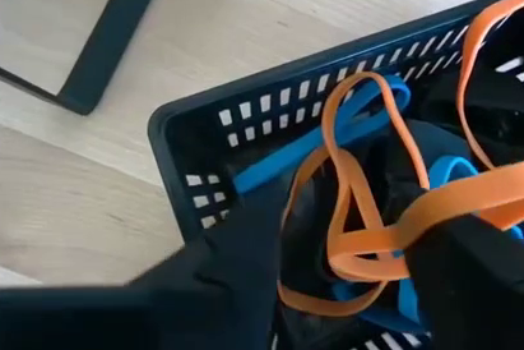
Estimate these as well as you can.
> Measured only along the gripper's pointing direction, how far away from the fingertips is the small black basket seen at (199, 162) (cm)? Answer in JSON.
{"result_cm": 3.1}
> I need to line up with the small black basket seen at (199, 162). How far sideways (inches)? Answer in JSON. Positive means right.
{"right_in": -1.8}
